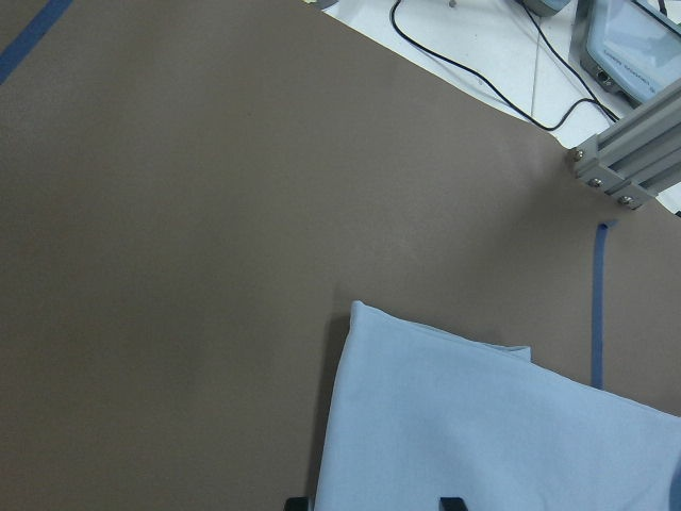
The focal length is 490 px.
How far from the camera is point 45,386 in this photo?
20.8cm

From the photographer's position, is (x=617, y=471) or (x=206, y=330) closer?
(x=206, y=330)

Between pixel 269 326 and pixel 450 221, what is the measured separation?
0.147 metres

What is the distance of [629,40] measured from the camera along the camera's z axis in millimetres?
699

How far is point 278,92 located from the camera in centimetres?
31.7

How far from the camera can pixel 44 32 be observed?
268 millimetres

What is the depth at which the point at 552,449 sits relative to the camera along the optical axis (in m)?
0.296

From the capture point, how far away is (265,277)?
0.266 m

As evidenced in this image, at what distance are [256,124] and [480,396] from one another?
0.689ft

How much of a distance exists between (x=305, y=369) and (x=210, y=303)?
0.195ft

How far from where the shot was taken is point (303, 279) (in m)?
0.274

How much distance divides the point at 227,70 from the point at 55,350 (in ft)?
0.621

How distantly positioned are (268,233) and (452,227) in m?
0.128

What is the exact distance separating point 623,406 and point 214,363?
0.270 m

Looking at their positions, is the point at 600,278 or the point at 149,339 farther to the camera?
the point at 600,278

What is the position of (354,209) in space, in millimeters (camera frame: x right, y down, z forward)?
(9, -30, 306)

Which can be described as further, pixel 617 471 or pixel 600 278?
pixel 600 278

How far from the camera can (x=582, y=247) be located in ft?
1.231

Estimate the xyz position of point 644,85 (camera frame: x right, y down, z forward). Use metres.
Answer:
(0.408, -0.233, 0.664)

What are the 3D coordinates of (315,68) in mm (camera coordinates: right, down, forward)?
(-17, -129, 337)

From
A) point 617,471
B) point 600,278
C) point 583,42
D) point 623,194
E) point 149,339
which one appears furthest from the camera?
point 583,42

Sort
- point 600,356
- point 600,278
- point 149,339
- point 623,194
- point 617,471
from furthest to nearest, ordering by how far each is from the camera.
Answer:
point 623,194 > point 600,278 > point 600,356 > point 617,471 > point 149,339

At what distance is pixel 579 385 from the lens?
322mm
